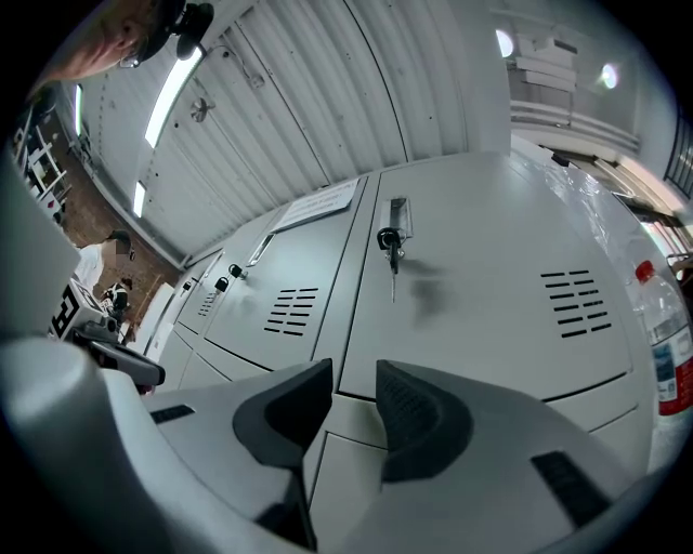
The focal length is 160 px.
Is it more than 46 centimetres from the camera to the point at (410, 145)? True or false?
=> True.
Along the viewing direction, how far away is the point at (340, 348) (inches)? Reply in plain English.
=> The range from the camera to the point at (340, 348) is 5.4 inches.
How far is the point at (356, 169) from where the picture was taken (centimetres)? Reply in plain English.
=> The camera sees the point at (356, 169) at a depth of 129.4 centimetres.
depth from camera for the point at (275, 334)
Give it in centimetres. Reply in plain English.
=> The point at (275, 334) sits 17.5 centimetres from the camera.
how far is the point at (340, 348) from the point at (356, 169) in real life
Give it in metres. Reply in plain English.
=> The straight-line distance between the point at (356, 169) and the point at (340, 348) is 1.563 metres.
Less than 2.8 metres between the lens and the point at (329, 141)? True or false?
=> True.
